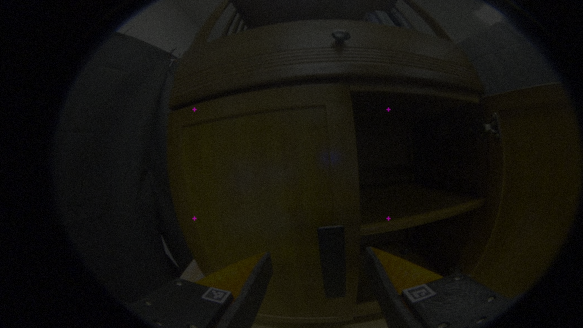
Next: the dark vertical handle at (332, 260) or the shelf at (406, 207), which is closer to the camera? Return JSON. {"estimate": "dark vertical handle"}
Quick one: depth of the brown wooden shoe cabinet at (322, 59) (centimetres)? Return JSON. {"estimate_cm": 21.2}
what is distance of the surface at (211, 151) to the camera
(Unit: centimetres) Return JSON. {"estimate_cm": 23.6}
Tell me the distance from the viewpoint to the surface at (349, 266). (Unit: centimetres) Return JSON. {"estimate_cm": 21.7}
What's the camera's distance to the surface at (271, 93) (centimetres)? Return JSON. {"estimate_cm": 21.8}
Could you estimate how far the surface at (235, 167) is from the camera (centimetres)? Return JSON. {"estimate_cm": 23.2}
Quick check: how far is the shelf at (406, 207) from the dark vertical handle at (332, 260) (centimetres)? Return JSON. {"estimate_cm": 19.4}
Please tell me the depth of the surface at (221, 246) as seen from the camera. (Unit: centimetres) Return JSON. {"estimate_cm": 24.8}
